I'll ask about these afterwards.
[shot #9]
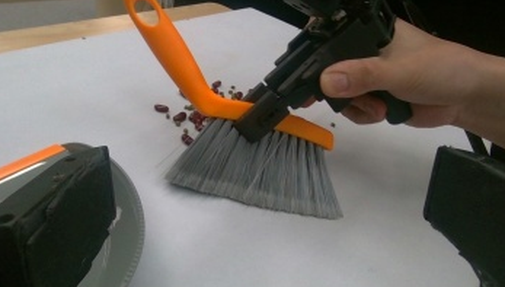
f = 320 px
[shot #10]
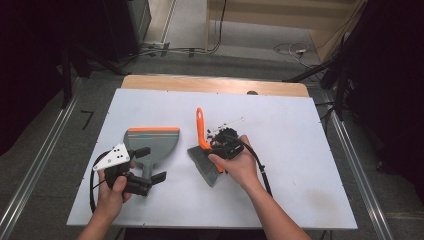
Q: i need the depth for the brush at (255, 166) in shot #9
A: It's 25.5 centimetres away.
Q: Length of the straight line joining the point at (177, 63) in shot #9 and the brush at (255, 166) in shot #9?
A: Close to 9.9 centimetres.
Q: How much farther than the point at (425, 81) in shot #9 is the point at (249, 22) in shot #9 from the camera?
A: Close to 39.0 centimetres.
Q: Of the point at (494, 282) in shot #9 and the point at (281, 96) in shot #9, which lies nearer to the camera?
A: The point at (494, 282) in shot #9 is nearer the lens.
